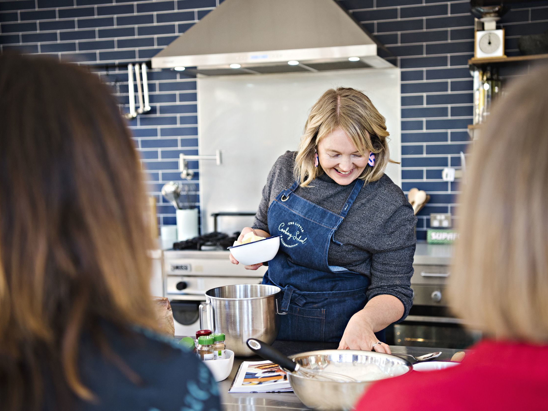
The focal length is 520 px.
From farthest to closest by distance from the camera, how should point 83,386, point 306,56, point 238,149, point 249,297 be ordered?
point 238,149 > point 306,56 > point 249,297 > point 83,386

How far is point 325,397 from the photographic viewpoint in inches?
40.7

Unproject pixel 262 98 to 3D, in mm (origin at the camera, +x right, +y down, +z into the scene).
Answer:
(-83, -751, 3659)

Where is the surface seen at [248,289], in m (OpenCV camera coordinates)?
(-0.08, 0.27, 1.68)

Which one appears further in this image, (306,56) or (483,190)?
(306,56)

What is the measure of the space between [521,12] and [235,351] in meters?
2.84

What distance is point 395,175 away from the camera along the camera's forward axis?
3.45m

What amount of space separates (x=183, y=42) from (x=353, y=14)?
1.15 metres

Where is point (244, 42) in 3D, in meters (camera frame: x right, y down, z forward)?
(-0.17, -0.95, 3.03)

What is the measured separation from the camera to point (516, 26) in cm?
318

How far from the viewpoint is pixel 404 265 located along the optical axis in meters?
1.76

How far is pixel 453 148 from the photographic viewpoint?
3.35 meters

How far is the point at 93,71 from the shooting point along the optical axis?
0.66 metres

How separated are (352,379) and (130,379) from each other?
71 centimetres

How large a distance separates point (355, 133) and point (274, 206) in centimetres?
43

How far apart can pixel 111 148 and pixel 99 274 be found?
14 centimetres

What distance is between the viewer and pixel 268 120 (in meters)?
3.66

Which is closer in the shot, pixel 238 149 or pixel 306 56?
pixel 306 56

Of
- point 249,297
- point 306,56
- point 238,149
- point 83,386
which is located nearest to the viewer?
point 83,386

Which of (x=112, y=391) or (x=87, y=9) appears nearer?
(x=112, y=391)

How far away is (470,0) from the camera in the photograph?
3.10 m

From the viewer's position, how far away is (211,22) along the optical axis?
3108 mm

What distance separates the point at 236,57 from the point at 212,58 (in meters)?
0.14
